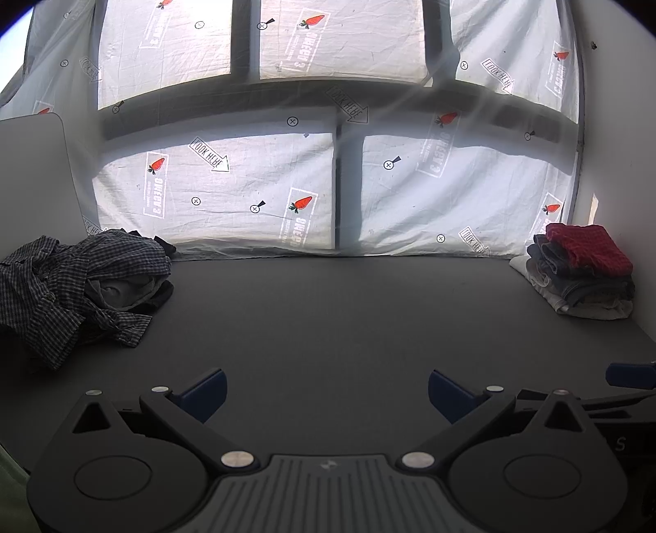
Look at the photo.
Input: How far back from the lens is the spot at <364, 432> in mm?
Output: It's 394mm away.
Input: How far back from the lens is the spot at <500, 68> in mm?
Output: 624mm.
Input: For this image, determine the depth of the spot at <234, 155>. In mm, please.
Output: Maybe 793mm.
